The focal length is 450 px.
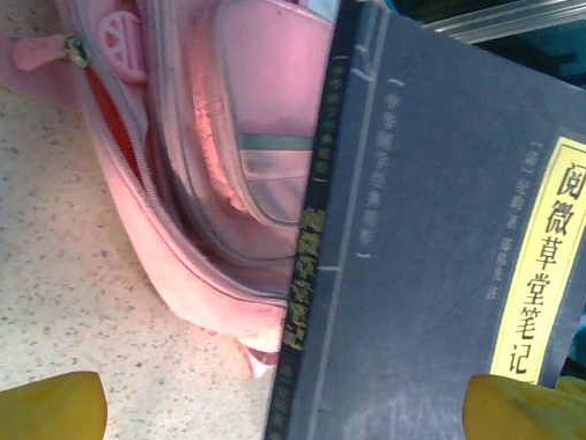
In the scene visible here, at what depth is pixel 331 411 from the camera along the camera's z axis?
4.85 inches

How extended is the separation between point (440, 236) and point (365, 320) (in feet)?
0.114

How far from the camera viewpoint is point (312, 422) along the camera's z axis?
0.392ft

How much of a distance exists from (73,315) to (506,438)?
22.4 cm

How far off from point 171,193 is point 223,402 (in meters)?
0.183

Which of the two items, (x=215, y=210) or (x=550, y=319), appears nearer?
(x=550, y=319)

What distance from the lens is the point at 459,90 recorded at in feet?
0.425

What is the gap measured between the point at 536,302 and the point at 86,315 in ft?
0.721

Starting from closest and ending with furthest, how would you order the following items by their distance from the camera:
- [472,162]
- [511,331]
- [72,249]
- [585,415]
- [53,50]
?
[585,415]
[472,162]
[511,331]
[53,50]
[72,249]

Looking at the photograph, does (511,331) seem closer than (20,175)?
Yes

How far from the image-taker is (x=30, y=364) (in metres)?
0.216

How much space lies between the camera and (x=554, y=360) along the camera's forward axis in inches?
6.99

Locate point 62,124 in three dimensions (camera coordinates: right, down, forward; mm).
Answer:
(-123, -51, 237)

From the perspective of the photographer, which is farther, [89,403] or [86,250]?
[86,250]

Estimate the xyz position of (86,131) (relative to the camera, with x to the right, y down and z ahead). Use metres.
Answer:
(-0.116, -0.050, 0.248)

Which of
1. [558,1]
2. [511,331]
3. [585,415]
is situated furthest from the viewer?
[558,1]

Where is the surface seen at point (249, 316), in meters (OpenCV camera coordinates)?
(-0.028, 0.062, 0.288)

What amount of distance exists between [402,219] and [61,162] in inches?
7.50

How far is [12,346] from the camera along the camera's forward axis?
209 millimetres

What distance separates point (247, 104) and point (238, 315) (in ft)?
0.422

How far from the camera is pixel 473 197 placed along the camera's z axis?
0.140 meters

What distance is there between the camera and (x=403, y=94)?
121mm

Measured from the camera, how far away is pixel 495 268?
0.495 feet
